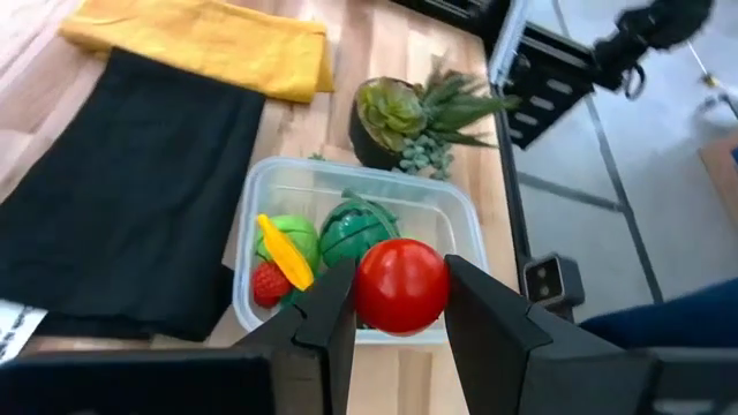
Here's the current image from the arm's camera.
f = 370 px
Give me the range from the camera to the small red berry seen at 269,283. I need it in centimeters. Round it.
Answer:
Roughly 26 centimeters
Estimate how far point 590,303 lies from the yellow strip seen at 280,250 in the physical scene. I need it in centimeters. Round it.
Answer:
Roughly 172 centimeters
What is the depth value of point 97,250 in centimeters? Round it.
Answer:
Roughly 26 centimeters
